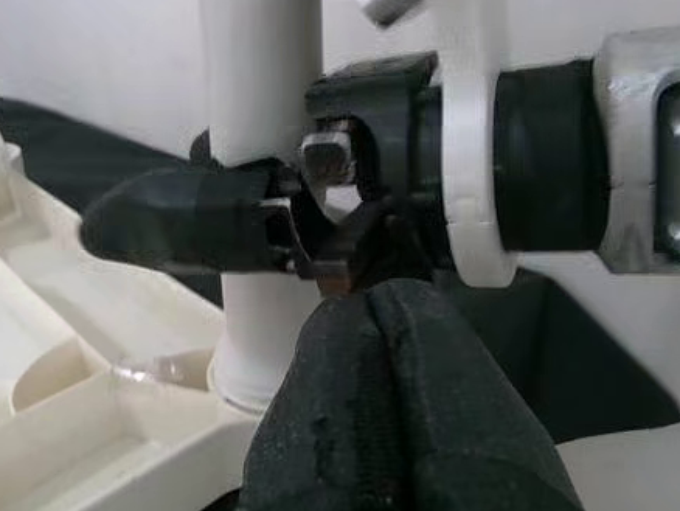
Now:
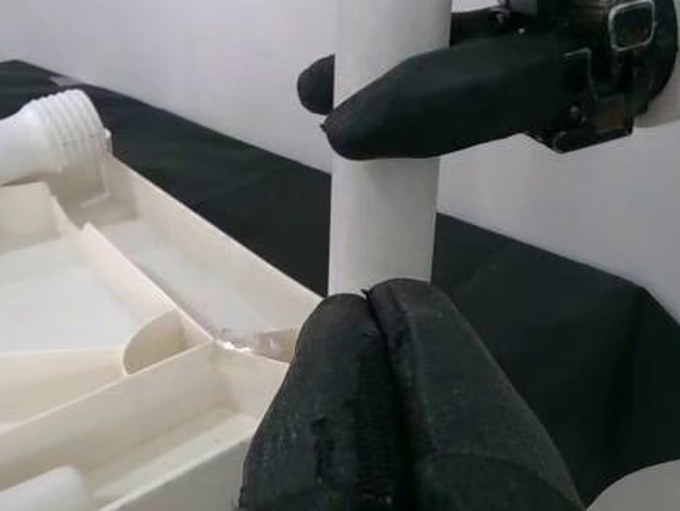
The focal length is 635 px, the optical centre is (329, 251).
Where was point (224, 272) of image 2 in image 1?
[131, 293]
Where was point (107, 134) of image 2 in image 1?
[16, 151]
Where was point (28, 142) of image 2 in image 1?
out of view
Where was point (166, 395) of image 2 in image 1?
[61, 429]
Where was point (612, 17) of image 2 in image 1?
moved
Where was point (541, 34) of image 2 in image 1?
moved
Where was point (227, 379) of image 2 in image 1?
[126, 408]
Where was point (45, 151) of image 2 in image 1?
out of view
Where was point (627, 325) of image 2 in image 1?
[540, 321]
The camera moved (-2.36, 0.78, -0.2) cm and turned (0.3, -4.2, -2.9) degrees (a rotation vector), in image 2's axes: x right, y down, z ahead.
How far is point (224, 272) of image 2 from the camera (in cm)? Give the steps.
In image 1: (131, 293)
Lens distortion: small
Without the rotation = (131, 293) rotated by (-0.3, 4.2, 2.9) degrees = (179, 287)
Shift in x = 179 − 224 = -45 px
Pixels from centre = 179 − 329 = -150 px
Depth = (focal length × move right − pixels from centre × move ahead) / shift = (635 × (-2.36) − (-150) × (-0.2)) / (-45) = (-1498.6 − 30) / (-45) = -1528.6 / (-45) = 34.0 cm
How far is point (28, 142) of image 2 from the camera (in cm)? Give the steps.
In image 1: out of view, so can't triangulate
Depth ≈ 40.0 cm
